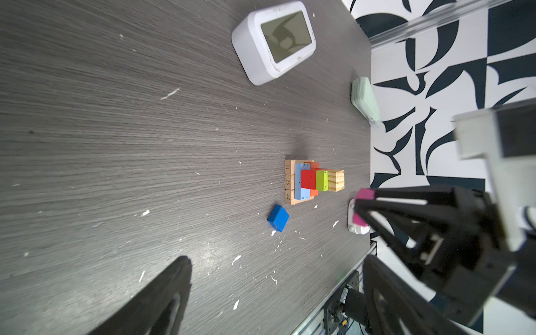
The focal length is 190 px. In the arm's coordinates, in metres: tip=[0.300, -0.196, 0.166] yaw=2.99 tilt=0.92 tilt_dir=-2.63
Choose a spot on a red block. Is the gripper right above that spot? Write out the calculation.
Red block: at (308, 173)
Where the gripper would land: (167, 216)
Error right in the image ≈ 0.202 m
Error up in the image ≈ 0.040 m
Image right, in the arm's axes = (cos(yaw), sin(yaw)) = (cos(2.99), sin(2.99)) = (-0.989, 0.151)
Image up, in the arm's axes = (-sin(yaw), cos(yaw)) = (-0.151, -0.989)
Move = error right * image right + error up * image up = 0.202 * (-0.989, 0.151) + 0.040 * (-0.151, -0.989) = (-0.206, -0.009) m
Target = tip + move = (0.300, -0.196) + (-0.206, -0.009) = (0.094, -0.205) m
Length of the move = sqrt((-0.206)^2 + (-0.009)^2) = 0.206 m
Lined up (within 0.02 m)? 0.206 >= 0.02, so no
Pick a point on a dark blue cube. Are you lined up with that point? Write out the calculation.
Dark blue cube: at (278, 219)
Where the gripper would land: (167, 216)
Error right in the image ≈ 0.159 m
Error up in the image ≈ -0.028 m
Image right, in the arm's axes = (cos(yaw), sin(yaw)) = (cos(2.99), sin(2.99)) = (-0.989, 0.151)
Image up, in the arm's axes = (-sin(yaw), cos(yaw)) = (-0.151, -0.989)
Move = error right * image right + error up * image up = 0.159 * (-0.989, 0.151) + (-0.028) * (-0.151, -0.989) = (-0.153, 0.052) m
Target = tip + move = (0.300, -0.196) + (-0.153, 0.052) = (0.147, -0.144) m
Length of the move = sqrt((-0.153)^2 + 0.052^2) = 0.162 m
Lined up (within 0.02 m)? 0.162 >= 0.02, so no
